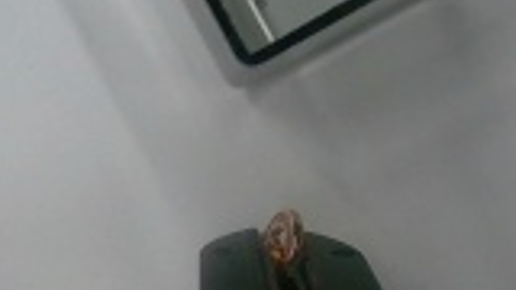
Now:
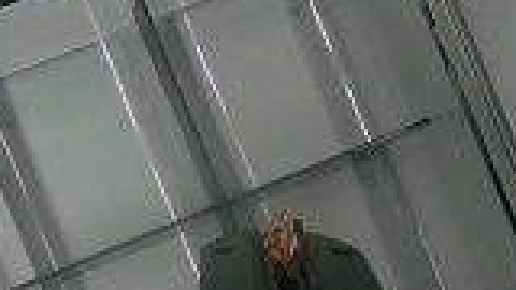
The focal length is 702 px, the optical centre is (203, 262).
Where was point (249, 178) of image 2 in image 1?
out of view
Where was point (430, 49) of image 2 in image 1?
out of view
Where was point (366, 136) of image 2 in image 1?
out of view
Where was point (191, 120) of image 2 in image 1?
out of view
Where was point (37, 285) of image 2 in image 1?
out of view
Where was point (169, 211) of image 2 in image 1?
out of view
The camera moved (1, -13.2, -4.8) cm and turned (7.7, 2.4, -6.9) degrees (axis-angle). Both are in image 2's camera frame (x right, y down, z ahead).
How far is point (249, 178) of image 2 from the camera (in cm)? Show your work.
In image 1: out of view, so can't triangulate
Depth ~ 20.3 cm
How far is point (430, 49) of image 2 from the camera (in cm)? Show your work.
In image 1: out of view, so can't triangulate
Depth ~ 17.1 cm
